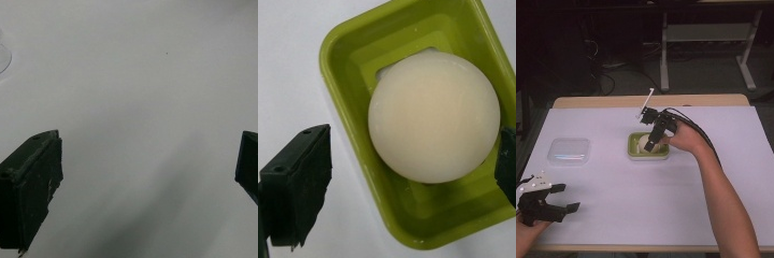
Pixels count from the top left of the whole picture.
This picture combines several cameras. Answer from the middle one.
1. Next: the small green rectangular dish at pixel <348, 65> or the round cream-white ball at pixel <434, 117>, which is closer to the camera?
The round cream-white ball is nearer the lens.
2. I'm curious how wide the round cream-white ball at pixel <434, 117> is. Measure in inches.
It's about 2.5 inches across.
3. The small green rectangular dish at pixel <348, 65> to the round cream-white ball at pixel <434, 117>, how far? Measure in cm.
About 6.4 centimetres, straight-line.
